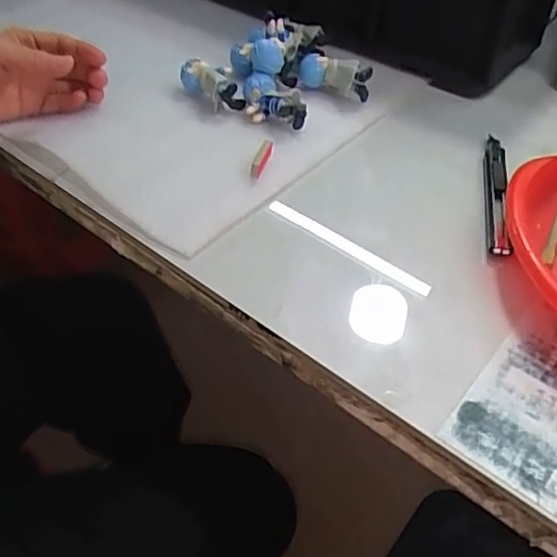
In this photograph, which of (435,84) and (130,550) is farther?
(435,84)

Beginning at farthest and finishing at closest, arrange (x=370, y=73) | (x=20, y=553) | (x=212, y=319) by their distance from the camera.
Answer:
(x=212, y=319), (x=370, y=73), (x=20, y=553)

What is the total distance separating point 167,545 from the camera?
450 millimetres

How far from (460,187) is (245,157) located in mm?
161

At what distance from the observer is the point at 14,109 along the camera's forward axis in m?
0.476

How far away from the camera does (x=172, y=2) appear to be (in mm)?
644

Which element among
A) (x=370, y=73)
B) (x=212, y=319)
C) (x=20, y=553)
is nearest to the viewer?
(x=20, y=553)

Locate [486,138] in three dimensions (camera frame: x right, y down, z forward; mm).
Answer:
(168, -113, 479)

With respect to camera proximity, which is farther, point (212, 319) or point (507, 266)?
point (212, 319)

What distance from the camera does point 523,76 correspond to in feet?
1.892

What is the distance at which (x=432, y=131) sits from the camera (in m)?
0.492

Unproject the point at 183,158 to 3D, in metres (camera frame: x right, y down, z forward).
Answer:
(-0.072, -0.090, 0.449)

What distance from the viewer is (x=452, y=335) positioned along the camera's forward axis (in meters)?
0.347

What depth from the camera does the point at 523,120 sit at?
1.706ft

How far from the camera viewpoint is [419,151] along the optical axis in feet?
1.546

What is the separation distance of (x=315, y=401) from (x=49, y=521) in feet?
1.696

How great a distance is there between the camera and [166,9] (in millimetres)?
635

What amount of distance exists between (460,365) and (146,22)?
49.1 centimetres

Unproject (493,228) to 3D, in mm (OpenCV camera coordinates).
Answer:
(146, -34, 405)

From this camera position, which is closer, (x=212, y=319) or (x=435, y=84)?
(x=435, y=84)

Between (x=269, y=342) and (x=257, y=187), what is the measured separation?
133 millimetres

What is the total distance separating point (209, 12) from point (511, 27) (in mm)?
305

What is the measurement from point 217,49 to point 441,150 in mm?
235
